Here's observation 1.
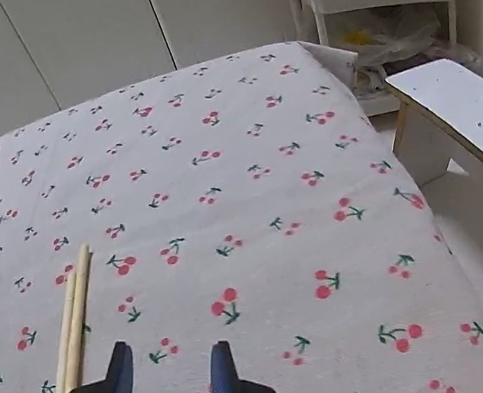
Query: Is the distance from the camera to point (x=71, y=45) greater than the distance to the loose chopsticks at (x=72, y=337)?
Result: yes
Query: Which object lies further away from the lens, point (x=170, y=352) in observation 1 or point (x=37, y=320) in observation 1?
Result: point (x=37, y=320) in observation 1
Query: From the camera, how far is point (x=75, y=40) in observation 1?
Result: 966 millimetres
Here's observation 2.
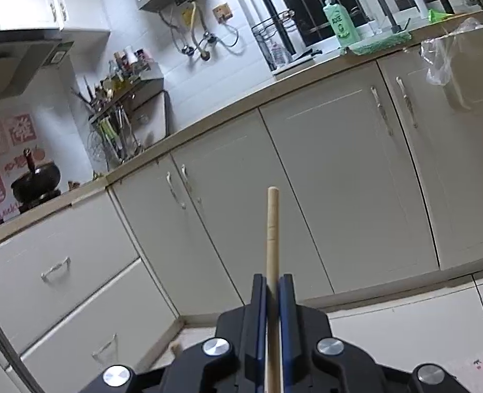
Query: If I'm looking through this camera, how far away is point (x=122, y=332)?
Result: 1123 millimetres
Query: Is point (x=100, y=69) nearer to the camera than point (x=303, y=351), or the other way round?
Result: point (x=303, y=351)
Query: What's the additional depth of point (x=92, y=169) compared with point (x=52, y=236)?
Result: 850 millimetres
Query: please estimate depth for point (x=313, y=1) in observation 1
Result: 728 millimetres
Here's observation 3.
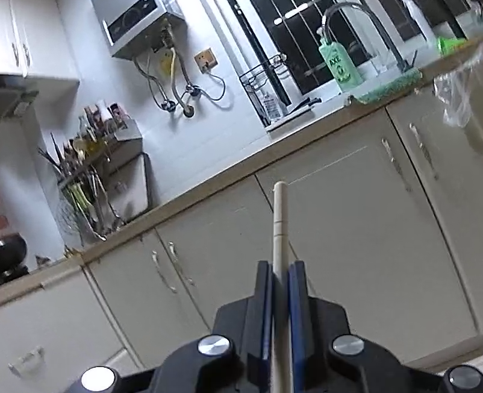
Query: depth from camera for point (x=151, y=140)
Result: 1713 millimetres
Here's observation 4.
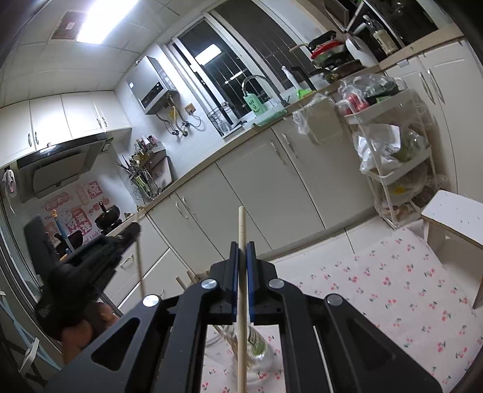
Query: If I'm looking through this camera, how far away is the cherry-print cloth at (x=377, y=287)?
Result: 216 millimetres
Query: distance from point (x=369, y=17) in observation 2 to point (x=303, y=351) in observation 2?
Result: 1579 millimetres
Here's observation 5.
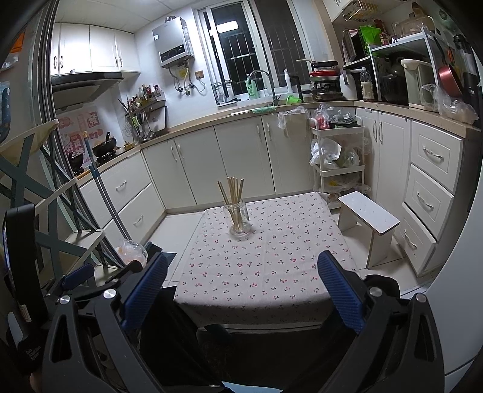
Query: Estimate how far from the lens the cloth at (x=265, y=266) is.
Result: 511 millimetres
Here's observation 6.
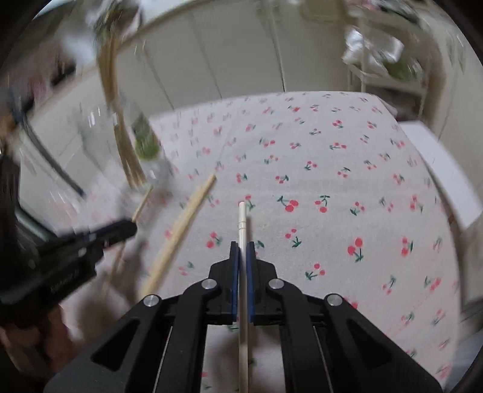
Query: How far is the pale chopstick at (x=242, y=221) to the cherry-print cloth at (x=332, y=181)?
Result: 87 millimetres
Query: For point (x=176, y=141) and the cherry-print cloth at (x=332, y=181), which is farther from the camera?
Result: point (x=176, y=141)
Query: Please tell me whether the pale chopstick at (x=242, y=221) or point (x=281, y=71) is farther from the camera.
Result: point (x=281, y=71)
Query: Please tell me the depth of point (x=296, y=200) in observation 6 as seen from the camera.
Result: 152 millimetres
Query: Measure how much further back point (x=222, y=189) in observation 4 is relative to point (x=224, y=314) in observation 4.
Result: 1040 millimetres
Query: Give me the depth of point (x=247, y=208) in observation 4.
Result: 1120 millimetres
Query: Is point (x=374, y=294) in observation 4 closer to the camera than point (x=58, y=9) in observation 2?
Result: yes
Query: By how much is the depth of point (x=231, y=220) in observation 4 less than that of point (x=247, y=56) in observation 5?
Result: 368 millimetres
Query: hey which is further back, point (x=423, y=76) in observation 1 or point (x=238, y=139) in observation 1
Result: point (x=423, y=76) in observation 1
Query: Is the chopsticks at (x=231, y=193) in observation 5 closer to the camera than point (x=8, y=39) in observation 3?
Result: yes
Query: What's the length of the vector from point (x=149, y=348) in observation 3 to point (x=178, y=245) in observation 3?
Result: 446 millimetres
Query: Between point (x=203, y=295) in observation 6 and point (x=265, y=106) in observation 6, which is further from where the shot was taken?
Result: point (x=265, y=106) in observation 6
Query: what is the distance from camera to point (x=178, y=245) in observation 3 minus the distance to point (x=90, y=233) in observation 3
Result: -638 millimetres
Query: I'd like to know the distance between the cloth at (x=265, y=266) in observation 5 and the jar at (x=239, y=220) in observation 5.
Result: 214 millimetres
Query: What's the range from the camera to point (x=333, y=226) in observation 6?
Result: 130 millimetres
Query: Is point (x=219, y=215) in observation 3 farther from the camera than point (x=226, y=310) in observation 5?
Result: yes
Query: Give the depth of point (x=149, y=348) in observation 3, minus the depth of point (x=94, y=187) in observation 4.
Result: -222 millimetres
